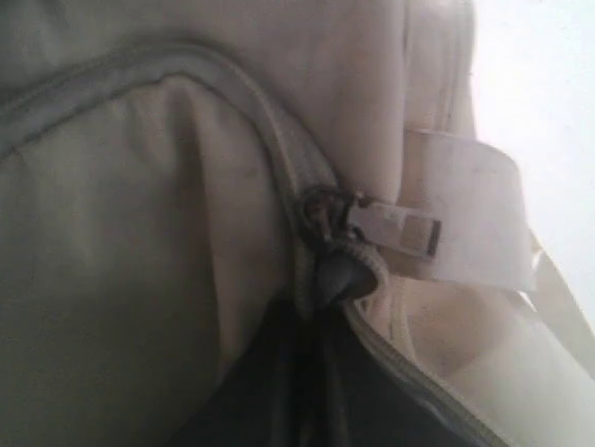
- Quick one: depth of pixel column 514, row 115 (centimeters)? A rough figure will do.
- Around 37 cm.
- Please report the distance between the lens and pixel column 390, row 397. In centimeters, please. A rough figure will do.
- Around 8 cm.
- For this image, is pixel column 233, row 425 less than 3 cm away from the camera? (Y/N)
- N.
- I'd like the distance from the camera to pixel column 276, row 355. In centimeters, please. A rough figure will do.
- Around 9 cm.
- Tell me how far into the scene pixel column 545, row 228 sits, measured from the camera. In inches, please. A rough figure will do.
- Around 13 in.
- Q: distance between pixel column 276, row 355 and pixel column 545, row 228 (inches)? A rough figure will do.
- Around 11 in.
